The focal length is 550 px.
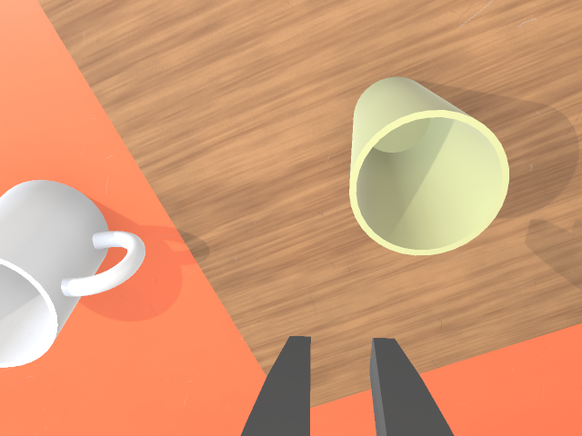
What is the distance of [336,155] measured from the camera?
33.6 centimetres

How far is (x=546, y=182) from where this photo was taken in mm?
342

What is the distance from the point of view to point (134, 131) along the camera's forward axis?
33.2 cm

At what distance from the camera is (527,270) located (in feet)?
1.220

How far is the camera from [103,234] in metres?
0.341

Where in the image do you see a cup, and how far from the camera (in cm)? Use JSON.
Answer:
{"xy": [422, 170], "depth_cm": 30.4}

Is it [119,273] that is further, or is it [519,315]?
[519,315]

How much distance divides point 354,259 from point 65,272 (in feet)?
0.587

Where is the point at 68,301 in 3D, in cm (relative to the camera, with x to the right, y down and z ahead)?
(-12.2, 4.6, 30.4)

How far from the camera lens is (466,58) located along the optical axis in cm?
30.8

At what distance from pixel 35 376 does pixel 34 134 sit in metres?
0.198

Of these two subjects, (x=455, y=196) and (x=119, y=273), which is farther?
(x=119, y=273)

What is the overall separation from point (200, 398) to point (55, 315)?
0.179 meters

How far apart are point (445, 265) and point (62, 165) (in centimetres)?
25.6

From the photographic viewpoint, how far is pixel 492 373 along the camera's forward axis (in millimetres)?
418

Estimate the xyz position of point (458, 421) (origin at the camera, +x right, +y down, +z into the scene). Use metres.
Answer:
(0.136, 0.165, 0.442)

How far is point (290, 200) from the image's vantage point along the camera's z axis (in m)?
0.351
